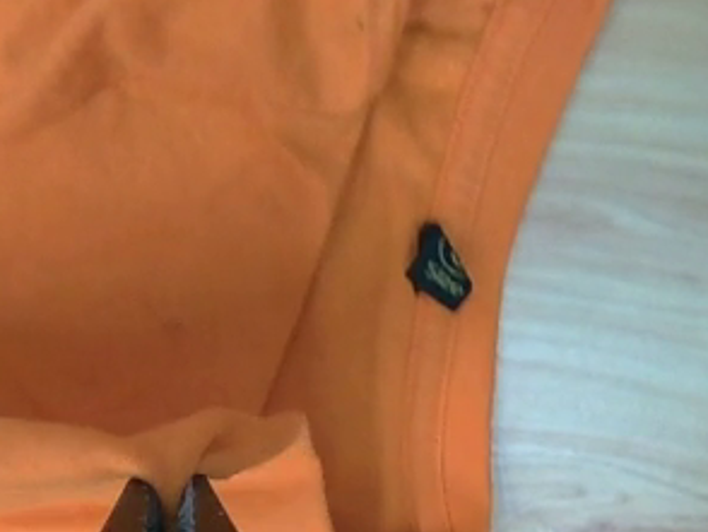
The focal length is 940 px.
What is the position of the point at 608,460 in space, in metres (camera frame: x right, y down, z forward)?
(0.065, 0.051, 0.252)

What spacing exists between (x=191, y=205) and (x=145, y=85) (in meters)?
0.03

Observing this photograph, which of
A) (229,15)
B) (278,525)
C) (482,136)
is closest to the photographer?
(278,525)

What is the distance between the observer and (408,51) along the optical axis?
0.24m

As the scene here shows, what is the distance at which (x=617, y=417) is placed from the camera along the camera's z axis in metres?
0.25

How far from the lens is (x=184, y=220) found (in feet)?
0.78

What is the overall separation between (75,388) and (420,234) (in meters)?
0.10

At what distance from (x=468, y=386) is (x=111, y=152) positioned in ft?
0.35

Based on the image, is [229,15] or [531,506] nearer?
[229,15]

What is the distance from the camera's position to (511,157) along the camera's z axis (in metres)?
0.24

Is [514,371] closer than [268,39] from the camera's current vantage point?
No

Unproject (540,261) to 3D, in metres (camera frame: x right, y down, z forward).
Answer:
(0.045, -0.001, 0.245)

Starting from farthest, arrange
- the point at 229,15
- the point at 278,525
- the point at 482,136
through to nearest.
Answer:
the point at 482,136, the point at 229,15, the point at 278,525

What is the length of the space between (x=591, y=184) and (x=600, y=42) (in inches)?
1.29

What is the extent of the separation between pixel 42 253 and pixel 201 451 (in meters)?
0.10

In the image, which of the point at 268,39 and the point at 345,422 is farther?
the point at 345,422

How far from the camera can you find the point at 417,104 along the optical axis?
23.7 centimetres

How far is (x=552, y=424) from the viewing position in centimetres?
25.1

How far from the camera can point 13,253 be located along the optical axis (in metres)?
0.24

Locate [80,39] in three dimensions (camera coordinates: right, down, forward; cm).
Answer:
(-6.3, -5.2, 21.4)

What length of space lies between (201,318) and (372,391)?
1.89 inches

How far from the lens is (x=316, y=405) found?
243 mm

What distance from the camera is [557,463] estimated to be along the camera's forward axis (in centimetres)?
25.2
